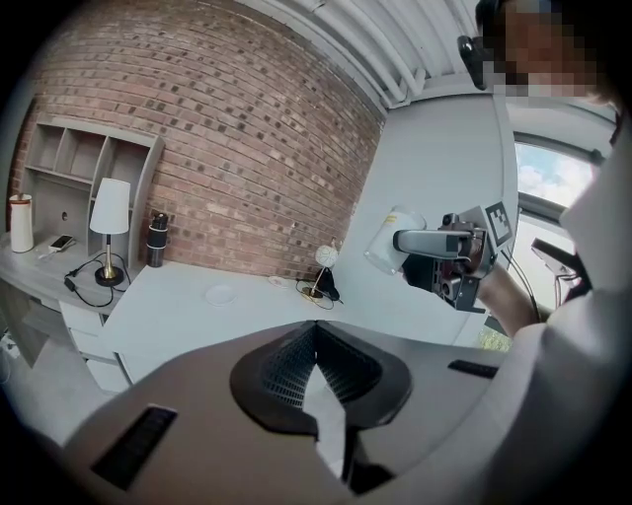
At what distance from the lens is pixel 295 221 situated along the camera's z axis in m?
1.003

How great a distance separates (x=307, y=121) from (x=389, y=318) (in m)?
1.429

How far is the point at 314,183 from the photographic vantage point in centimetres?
99.2

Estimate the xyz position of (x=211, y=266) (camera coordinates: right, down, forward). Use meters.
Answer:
(-0.599, 0.101, 0.773)

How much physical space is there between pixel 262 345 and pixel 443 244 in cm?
19.1

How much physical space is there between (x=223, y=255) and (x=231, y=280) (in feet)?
0.520

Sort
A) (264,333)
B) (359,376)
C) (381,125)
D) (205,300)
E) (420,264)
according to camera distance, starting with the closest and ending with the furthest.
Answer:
(359,376)
(264,333)
(420,264)
(205,300)
(381,125)

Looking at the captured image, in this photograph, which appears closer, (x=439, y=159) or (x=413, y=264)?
(x=413, y=264)

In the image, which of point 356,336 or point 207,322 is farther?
point 207,322

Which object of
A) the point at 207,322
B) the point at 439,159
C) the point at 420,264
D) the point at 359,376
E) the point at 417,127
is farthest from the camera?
the point at 417,127

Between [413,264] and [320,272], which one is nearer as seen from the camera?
[413,264]

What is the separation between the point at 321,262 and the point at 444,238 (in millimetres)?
736

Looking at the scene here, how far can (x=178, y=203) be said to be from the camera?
581mm

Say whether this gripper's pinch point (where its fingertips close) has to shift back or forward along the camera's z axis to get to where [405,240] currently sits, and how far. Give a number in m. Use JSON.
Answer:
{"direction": "forward", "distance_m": 0.039}

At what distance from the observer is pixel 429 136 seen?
864mm

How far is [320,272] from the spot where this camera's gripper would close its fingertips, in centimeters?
104.8

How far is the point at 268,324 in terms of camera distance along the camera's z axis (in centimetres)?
55.5

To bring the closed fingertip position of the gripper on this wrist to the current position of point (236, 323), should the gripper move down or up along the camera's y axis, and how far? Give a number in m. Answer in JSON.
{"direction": "down", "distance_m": 0.220}

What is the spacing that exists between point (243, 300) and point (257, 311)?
3.60 inches

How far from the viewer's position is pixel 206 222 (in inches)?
27.36

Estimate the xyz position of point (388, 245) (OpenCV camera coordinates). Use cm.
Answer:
(9.1, -0.6, 17.1)

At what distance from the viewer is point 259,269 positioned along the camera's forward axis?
0.958m

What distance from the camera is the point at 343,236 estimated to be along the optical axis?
1.314 metres

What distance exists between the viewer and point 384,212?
1.093 meters

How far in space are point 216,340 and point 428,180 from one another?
145.2 centimetres

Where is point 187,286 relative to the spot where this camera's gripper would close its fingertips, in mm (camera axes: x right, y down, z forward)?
(-565, 109, 419)

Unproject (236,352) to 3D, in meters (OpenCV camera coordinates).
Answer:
(-0.039, 0.052, 0.062)
